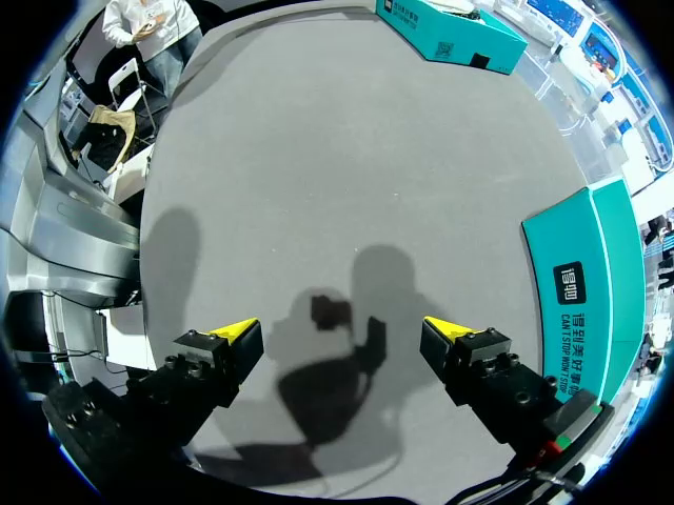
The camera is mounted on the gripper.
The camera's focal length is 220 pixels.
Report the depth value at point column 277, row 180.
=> It's 28.3 centimeters away.
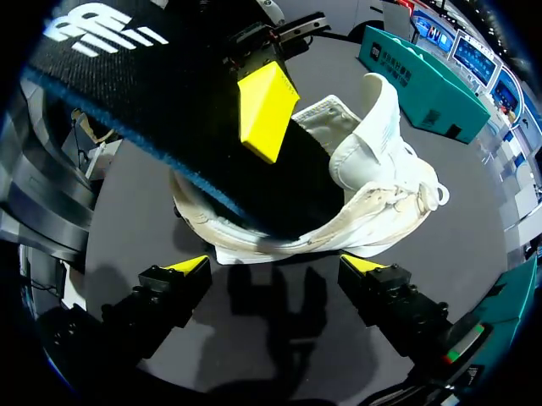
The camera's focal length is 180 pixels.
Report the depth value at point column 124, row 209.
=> It's 19.9 centimeters away.
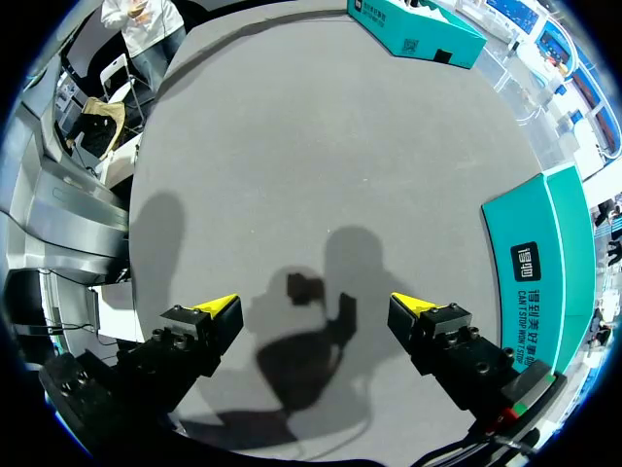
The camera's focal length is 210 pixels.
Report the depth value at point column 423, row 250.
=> It's 25.1 centimeters away.
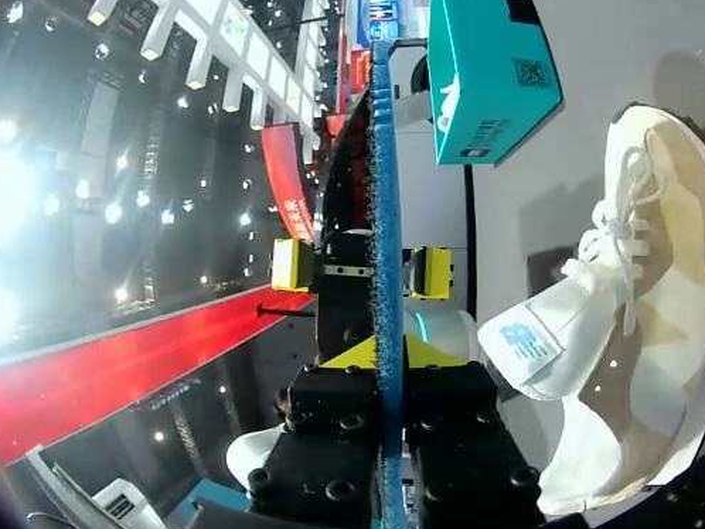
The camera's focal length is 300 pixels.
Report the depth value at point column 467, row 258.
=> It's 249.5 centimeters away.
